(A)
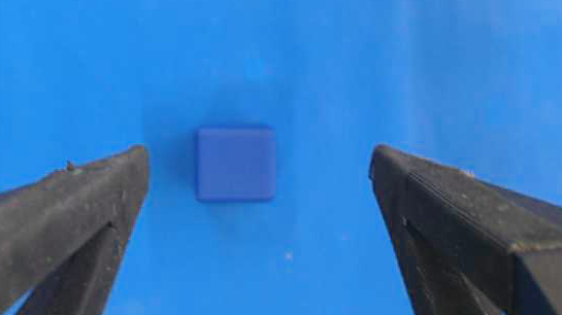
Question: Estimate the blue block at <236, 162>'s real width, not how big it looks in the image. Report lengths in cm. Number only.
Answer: 3.8

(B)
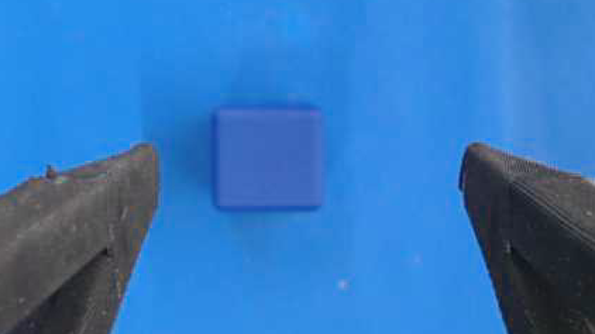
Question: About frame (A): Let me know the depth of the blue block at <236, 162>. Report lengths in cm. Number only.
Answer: 30.8

